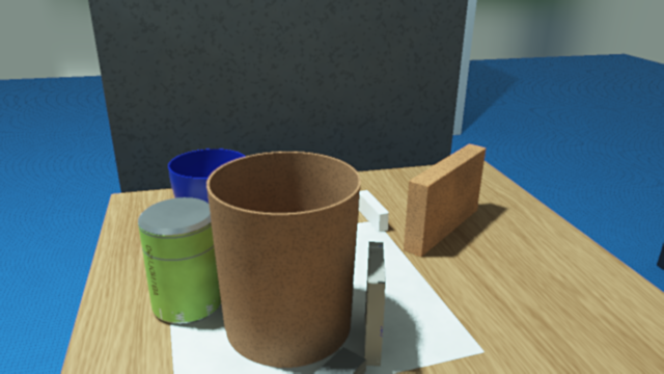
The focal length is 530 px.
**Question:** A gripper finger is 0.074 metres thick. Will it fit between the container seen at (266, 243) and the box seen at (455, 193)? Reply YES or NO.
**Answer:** YES

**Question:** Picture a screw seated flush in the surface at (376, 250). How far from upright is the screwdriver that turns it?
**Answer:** 0 degrees

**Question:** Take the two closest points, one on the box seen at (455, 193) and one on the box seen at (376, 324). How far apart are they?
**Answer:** 0.134 metres

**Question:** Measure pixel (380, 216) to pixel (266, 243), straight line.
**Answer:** 0.301 metres

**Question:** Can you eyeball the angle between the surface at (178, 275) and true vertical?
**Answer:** 0 degrees

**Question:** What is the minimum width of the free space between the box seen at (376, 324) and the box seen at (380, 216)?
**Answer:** 0.180 metres

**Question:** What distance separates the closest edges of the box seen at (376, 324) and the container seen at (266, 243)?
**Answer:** 0.011 metres

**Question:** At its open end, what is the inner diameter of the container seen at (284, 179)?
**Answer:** 0.132 metres

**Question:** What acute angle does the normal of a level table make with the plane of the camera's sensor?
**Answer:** 25 degrees

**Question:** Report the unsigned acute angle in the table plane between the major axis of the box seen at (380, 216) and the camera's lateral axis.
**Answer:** 70 degrees

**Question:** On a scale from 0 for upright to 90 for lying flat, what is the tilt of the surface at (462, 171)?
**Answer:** 1 degree

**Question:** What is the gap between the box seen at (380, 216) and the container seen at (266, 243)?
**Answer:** 0.151 metres

